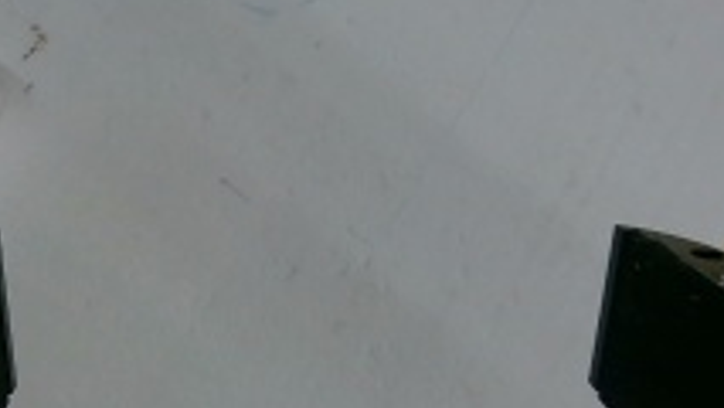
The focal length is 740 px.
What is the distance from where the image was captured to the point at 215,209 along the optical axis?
0.919ft

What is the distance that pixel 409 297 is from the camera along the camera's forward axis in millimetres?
295

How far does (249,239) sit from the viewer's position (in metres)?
0.28

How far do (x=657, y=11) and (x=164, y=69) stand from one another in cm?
20.6

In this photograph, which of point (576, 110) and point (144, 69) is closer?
point (144, 69)

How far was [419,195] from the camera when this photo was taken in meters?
0.30

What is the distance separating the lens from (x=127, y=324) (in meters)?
0.27

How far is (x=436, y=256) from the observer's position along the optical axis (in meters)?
0.30

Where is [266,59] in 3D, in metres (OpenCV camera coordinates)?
(-0.038, -0.057, 0.292)

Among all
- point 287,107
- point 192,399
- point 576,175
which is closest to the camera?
point 192,399

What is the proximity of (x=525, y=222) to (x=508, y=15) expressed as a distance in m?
0.09

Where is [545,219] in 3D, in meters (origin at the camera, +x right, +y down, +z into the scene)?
(0.071, 0.006, 0.313)

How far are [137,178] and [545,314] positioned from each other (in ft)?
0.55

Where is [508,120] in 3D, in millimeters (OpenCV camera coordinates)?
(57, -33, 314)

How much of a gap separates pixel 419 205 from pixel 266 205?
0.06m

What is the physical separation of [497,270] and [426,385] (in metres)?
0.05

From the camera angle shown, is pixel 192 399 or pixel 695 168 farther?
pixel 695 168

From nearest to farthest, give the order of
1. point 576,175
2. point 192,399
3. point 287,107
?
1. point 192,399
2. point 287,107
3. point 576,175

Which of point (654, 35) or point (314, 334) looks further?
point (654, 35)

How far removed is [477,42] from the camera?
31.5cm

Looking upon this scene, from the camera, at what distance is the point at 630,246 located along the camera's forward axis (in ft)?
0.34

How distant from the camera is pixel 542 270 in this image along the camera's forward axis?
31.0 centimetres

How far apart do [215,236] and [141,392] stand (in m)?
0.07
